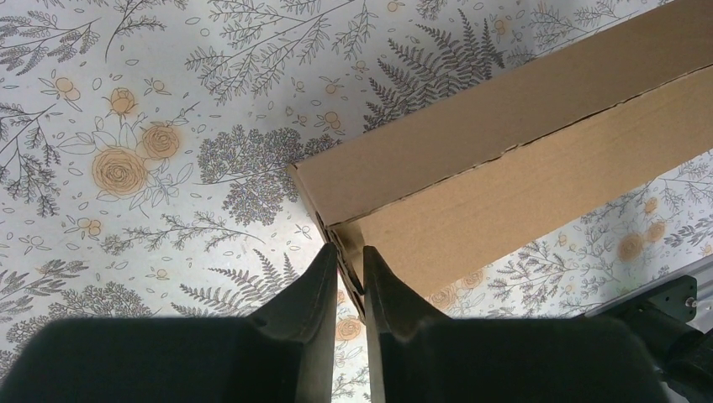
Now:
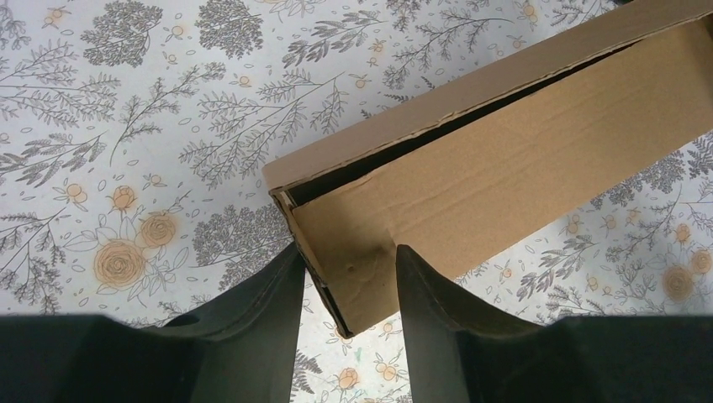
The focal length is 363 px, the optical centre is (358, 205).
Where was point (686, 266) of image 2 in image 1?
[642, 234]
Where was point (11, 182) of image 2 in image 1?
out of view
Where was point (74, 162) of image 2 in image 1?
[62, 51]
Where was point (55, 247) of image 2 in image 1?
[47, 146]
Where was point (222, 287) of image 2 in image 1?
[225, 206]
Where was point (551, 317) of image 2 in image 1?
[519, 264]
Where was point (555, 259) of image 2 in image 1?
hidden
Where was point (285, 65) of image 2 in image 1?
out of view
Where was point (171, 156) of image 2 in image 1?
[176, 61]
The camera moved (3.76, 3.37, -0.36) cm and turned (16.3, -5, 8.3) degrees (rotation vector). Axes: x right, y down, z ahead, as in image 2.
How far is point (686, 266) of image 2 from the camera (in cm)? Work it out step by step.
Match in image 1: (642, 234)
Lens distortion: small
Corrected for the turn = (642, 234) rotated by (-16.3, 5, -8.3) degrees = (723, 299)
Parallax in x = 723 - 686 = 37 px
Pixels from centre = 723 - 358 = 365 px
Depth = (focal length * move right - pixels from centre * move ahead) / parallax = (363 * 3.76 - 365 * (-0.36)) / 37 = (1364.88 - (-131.4)) / 37 = 1496.28 / 37 = 40.4 cm
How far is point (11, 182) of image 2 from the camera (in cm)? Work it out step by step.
Match in image 1: out of view, so can't triangulate
Depth ~ 29.1 cm
